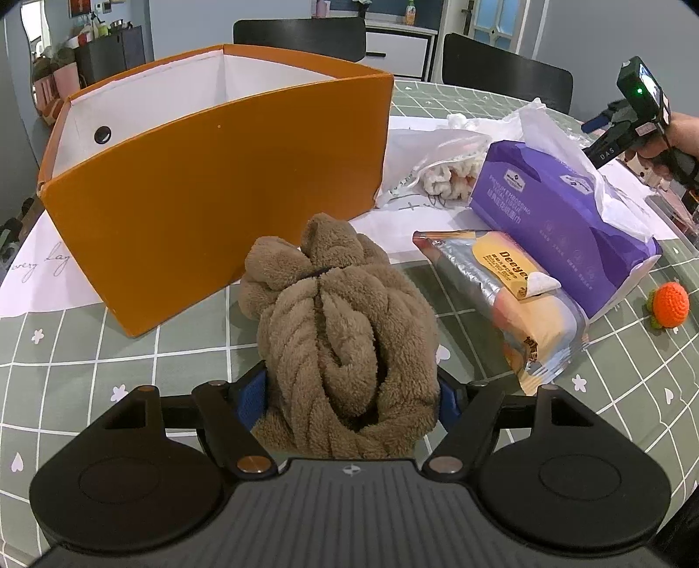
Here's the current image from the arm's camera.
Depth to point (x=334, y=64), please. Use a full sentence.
The range from the camera to point (x=334, y=64) is 0.210 m.
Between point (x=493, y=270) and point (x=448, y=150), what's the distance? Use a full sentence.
Between point (x=493, y=270) and point (x=448, y=150), the distance is 0.130 m.
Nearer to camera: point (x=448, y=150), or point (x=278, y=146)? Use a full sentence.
Of the two, point (x=448, y=150) and point (x=278, y=146), the one nearest the camera is point (x=278, y=146).
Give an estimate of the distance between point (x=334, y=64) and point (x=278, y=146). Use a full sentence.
Point (x=334, y=64) and point (x=278, y=146) are 0.114 m apart.
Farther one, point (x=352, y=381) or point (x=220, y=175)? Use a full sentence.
For point (x=352, y=381) versus point (x=220, y=175), the deeper object is point (x=220, y=175).
